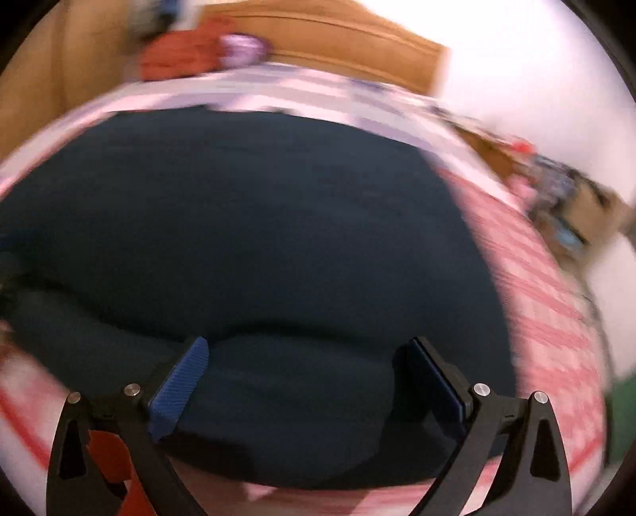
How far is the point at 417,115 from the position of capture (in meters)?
1.04

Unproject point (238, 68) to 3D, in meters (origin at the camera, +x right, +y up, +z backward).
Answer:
(-0.460, 1.261, -1.097)

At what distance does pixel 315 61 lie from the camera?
1.36 metres

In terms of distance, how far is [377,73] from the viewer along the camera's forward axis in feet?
4.51

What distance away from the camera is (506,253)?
320 mm

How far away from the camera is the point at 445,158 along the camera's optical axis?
60.6 centimetres

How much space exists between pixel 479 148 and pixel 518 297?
1.85 metres

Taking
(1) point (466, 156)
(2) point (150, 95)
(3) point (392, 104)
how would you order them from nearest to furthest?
(2) point (150, 95) < (1) point (466, 156) < (3) point (392, 104)

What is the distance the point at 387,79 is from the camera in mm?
1398

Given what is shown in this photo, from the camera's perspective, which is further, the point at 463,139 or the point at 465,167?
the point at 463,139

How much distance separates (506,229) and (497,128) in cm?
201.1

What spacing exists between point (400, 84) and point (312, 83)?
37.36 inches

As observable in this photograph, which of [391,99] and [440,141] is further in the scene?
[391,99]

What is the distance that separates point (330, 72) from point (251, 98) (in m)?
1.31

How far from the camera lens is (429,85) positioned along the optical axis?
1.36 meters

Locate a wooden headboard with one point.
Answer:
(338, 43)

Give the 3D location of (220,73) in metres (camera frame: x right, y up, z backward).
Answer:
(-0.498, 1.064, -0.942)

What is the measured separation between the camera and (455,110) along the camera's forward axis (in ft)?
4.77
